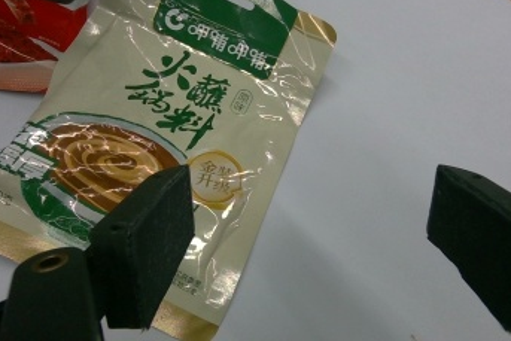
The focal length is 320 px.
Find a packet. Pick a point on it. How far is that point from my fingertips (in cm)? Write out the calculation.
Where the fingertips would meet: at (309, 180), depth ≈ 11.2 cm
Packet: at (188, 72), depth ≈ 17.5 cm
Ahead = object depth - fingertip depth = 17.5 - 11.2 = 6.3 cm
Right of the fingertips ≈ -6.0 cm
Down from the fingertips ≈ -5.5 cm
Straight-line distance = √(ahead² + right² + down²) = √(6.3² + (-6.0)² + (-5.5)²) = 10.3 cm
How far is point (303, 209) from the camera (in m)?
0.157
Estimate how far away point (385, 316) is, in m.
0.136
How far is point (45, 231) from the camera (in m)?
0.122
